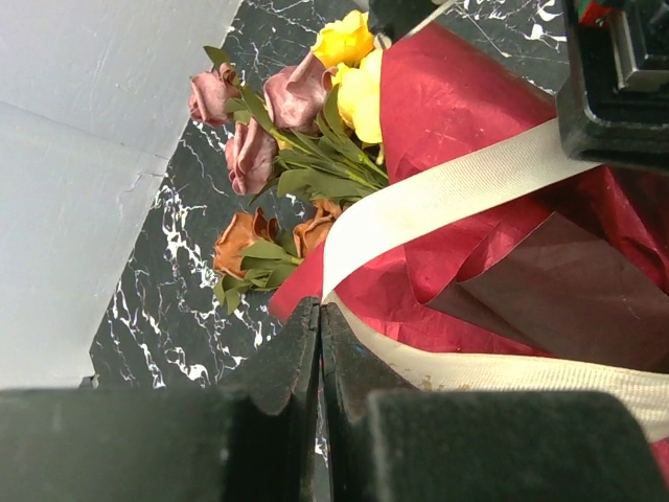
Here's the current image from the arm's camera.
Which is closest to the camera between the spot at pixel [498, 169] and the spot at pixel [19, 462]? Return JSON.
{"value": "spot at pixel [19, 462]"}
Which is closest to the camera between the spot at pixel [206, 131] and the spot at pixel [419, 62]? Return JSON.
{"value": "spot at pixel [419, 62]"}
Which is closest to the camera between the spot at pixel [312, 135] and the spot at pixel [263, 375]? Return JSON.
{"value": "spot at pixel [263, 375]"}
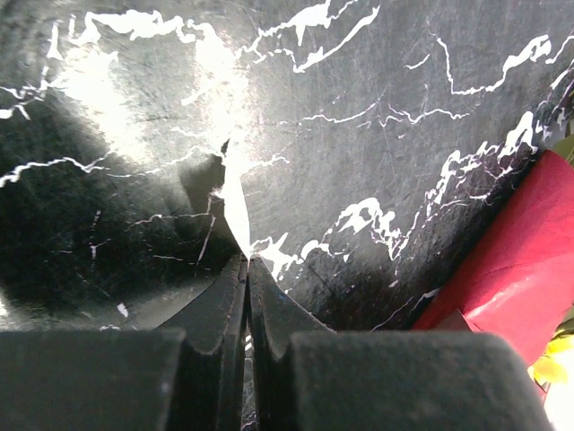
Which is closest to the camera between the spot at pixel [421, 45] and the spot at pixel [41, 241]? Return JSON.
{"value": "spot at pixel [41, 241]"}
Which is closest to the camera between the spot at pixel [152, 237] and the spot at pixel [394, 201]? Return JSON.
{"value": "spot at pixel [152, 237]"}
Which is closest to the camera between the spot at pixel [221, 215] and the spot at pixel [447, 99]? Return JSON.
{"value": "spot at pixel [221, 215]"}
